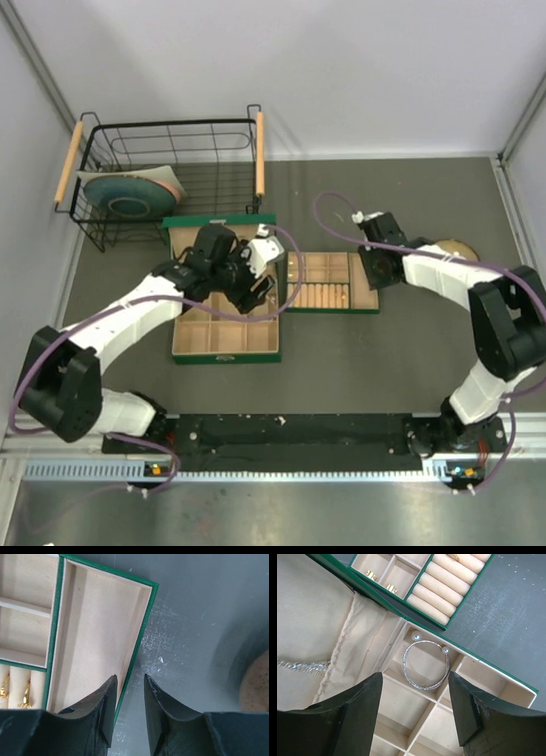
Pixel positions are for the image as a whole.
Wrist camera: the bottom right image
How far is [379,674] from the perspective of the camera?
5.63 inches

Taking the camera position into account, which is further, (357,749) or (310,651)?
(310,651)

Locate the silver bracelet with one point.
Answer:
[426, 665]

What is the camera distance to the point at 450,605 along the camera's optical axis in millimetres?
216

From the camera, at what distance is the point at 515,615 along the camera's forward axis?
9.05 inches

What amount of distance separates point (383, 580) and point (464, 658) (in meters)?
0.152

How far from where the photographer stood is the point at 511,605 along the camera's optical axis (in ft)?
0.752

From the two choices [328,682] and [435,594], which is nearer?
[328,682]

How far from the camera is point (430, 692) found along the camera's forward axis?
0.764 ft

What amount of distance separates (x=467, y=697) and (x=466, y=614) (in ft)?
0.546

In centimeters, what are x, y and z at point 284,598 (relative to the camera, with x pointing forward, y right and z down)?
(9.0, -7.1, -3.1)

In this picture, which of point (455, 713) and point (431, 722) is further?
point (431, 722)

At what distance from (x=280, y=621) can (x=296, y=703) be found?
0.077m

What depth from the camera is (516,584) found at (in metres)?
0.226

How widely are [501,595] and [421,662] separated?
0.147m

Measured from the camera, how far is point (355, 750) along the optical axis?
0.086 m

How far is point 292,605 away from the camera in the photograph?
0.313 feet

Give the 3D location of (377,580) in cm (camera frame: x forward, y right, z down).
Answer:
(23.3, -5.1, -10.8)
